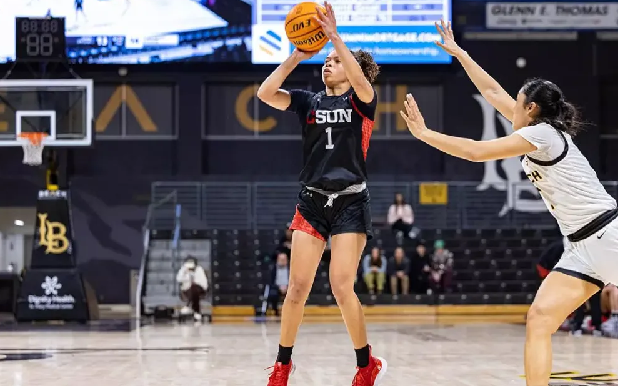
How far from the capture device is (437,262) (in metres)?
19.2

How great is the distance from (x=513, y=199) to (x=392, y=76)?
4832mm

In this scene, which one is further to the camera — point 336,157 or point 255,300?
point 255,300

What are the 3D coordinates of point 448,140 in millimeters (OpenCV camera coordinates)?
(674, -254, 4241)

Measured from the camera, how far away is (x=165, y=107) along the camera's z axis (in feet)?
81.2

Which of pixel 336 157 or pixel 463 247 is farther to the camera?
pixel 463 247

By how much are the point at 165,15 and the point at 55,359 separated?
13.1 metres

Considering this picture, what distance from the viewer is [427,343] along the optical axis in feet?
35.4

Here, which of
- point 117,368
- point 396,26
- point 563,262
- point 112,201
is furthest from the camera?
point 112,201

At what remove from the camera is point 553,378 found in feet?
22.3

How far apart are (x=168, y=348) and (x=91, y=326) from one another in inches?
189

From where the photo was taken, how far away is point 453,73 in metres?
24.3

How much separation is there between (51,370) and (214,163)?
17366 millimetres

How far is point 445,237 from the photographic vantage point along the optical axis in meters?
21.3

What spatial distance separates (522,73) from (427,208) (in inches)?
213

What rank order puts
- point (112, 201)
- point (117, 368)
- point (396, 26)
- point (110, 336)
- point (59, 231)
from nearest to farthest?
point (117, 368), point (110, 336), point (59, 231), point (396, 26), point (112, 201)

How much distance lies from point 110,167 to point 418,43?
32.6ft

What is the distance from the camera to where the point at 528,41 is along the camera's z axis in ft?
81.6

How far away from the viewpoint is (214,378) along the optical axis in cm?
697

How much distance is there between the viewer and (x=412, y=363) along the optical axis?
325 inches

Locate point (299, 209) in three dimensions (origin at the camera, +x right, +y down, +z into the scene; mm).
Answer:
(-61, 101, 5418)

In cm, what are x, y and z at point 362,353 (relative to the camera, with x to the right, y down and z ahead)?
(33, 98, 543)

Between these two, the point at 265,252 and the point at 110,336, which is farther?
the point at 265,252
